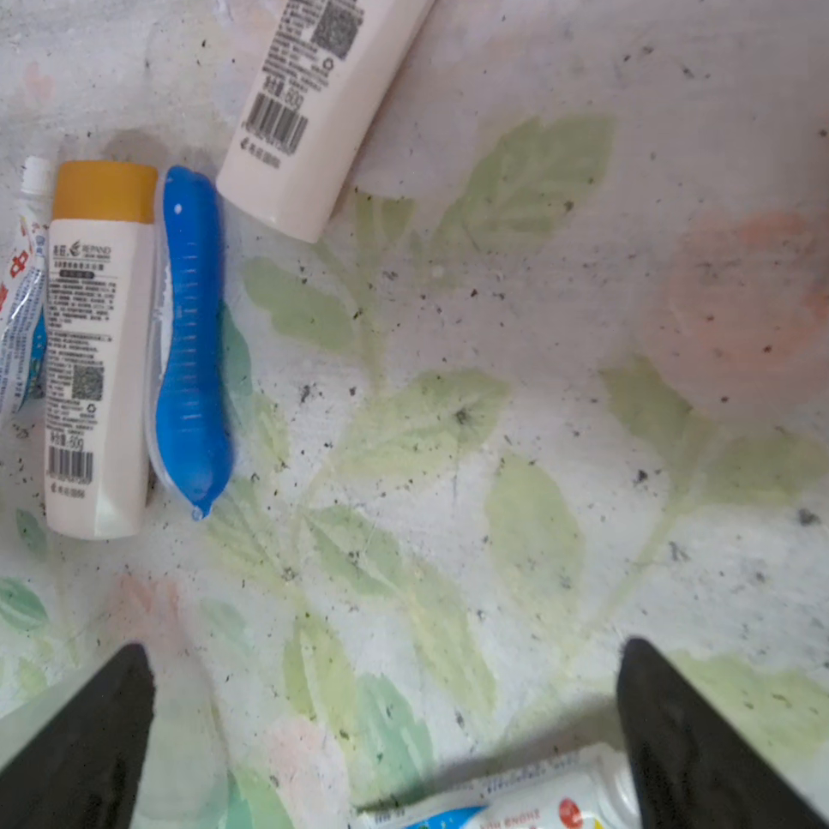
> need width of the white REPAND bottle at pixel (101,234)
~0.034 m
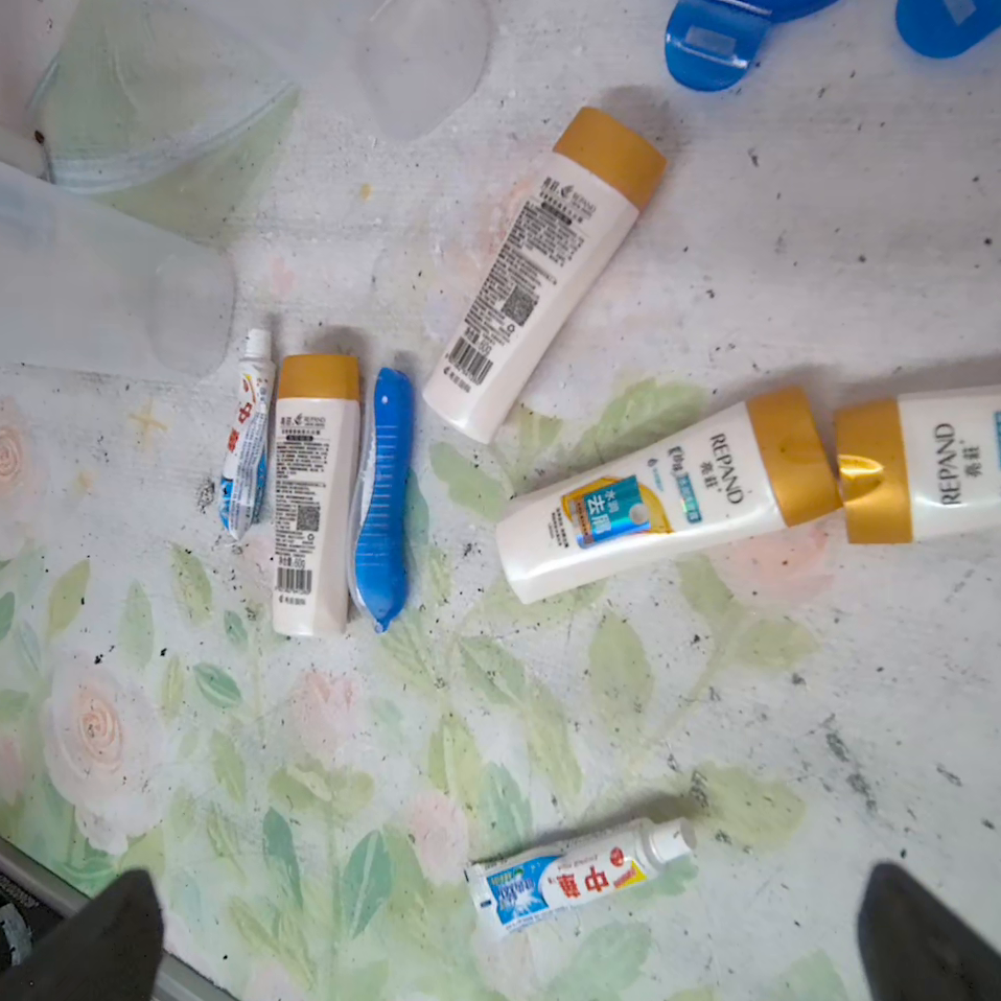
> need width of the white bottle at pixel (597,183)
~0.035 m
